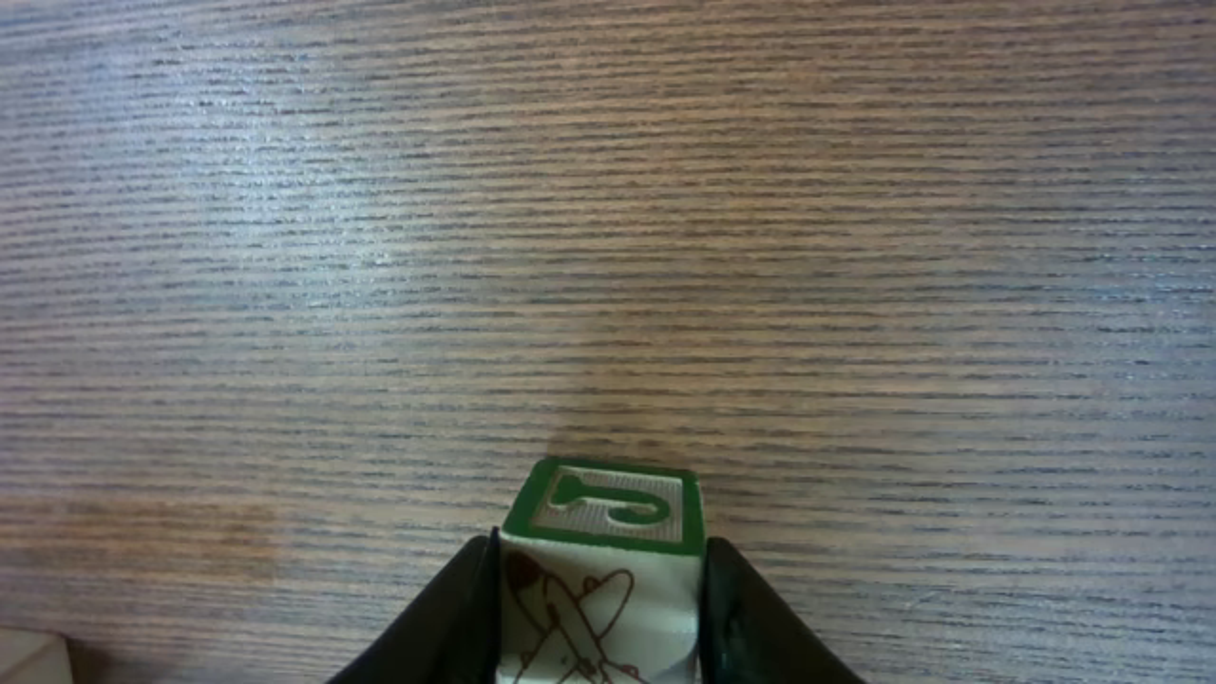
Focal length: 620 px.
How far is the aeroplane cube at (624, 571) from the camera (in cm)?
8.8
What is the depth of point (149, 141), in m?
0.115
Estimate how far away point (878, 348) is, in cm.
10.6
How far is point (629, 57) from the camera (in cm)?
10.2
